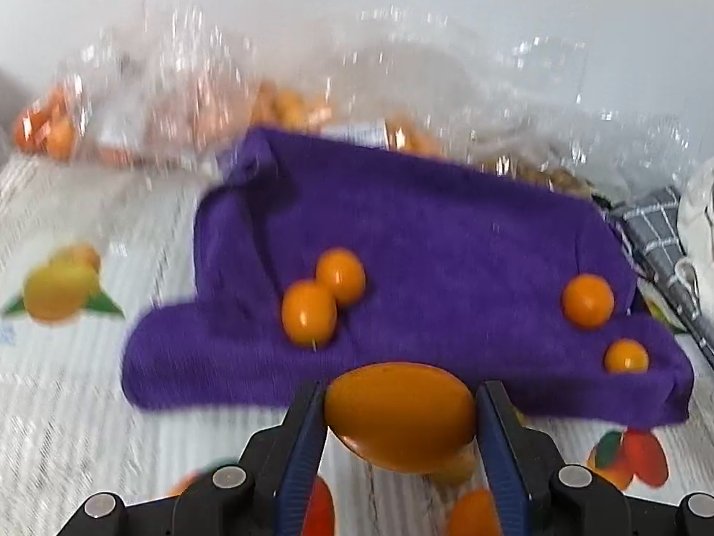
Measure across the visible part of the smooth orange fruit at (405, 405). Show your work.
Real size ≈ 2.9 cm
Edges: (390, 470), (416, 364)
Size in the image = √((416 − 390)² + (470 − 364)²) = 109 px
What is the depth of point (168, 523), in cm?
6.5
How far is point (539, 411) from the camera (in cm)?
26.1
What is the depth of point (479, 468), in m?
0.233
